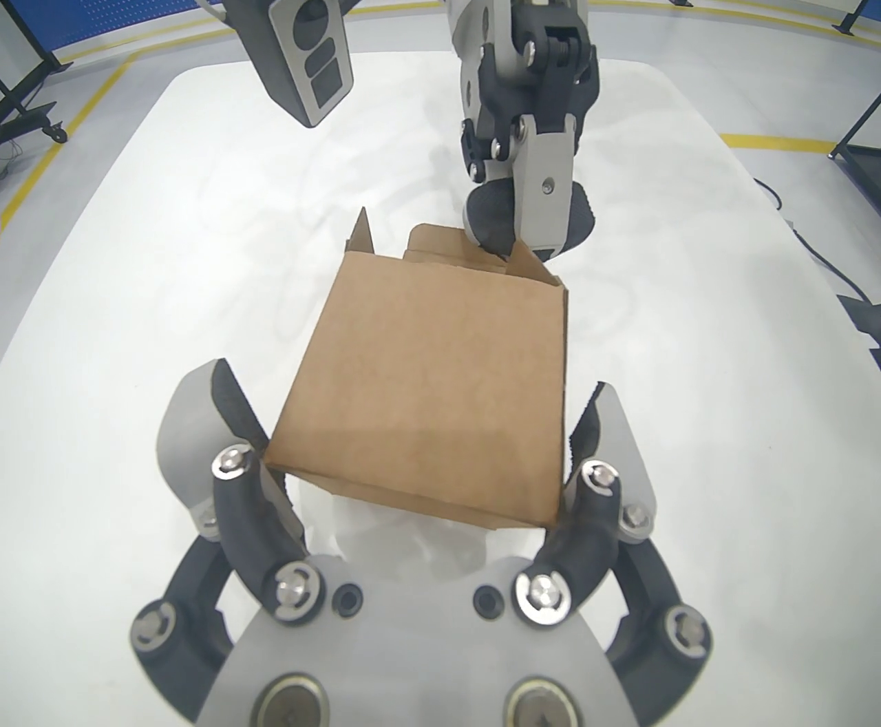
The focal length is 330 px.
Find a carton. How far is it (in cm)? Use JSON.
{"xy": [427, 394], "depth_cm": 9.6}
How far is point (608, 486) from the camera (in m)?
0.079
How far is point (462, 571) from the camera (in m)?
0.146
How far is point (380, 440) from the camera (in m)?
0.090
